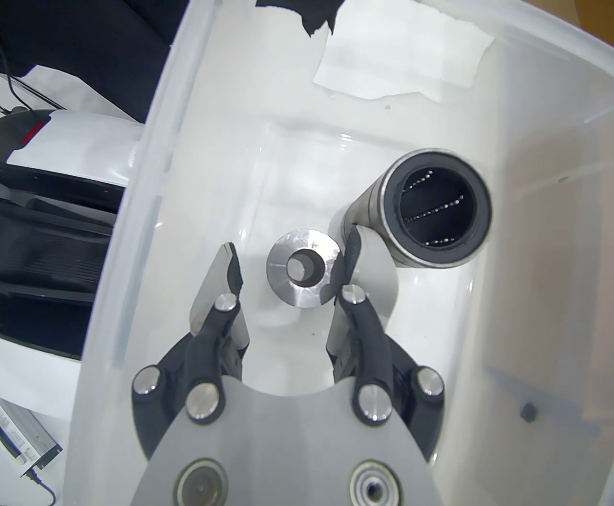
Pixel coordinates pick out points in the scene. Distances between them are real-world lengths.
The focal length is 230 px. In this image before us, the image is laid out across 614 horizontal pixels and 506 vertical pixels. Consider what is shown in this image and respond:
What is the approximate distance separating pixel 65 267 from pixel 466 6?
2.345 feet

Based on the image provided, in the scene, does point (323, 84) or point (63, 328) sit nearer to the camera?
point (323, 84)

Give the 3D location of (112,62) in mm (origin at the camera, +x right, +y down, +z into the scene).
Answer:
(-303, -290, 344)

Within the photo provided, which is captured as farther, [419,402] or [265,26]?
[265,26]

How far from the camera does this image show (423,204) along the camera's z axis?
0.117 meters

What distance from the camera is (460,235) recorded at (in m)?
0.097

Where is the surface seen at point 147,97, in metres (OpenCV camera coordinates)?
(-0.274, -0.261, 0.397)

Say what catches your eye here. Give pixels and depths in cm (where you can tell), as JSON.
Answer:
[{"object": "small metal sleeve", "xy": [304, 272]}, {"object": "larger linear bearing", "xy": [426, 211], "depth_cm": 11.9}, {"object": "clear plastic bin", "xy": [144, 190]}]

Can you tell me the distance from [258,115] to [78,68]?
0.421 metres

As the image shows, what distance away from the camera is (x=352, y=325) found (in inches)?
3.07

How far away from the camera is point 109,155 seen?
38.8cm

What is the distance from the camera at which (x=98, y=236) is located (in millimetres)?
454

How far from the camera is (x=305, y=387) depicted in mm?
152

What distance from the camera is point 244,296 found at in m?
0.156

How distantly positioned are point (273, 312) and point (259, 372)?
4.1 centimetres

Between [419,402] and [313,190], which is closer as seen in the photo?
[419,402]

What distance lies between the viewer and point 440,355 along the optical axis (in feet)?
0.510

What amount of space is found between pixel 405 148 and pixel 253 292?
0.150m
